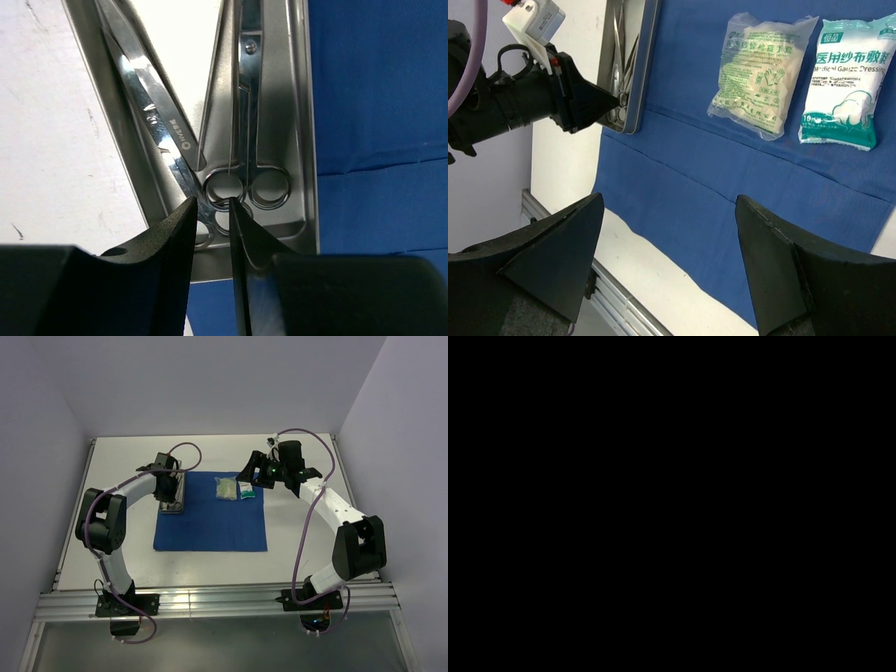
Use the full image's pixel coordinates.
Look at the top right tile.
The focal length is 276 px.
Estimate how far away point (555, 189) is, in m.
0.645
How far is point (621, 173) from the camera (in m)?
0.462
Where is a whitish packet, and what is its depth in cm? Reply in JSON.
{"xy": [759, 70], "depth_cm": 25.7}
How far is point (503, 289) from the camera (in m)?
0.066
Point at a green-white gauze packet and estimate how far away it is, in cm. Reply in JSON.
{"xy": [844, 84], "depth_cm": 21.6}
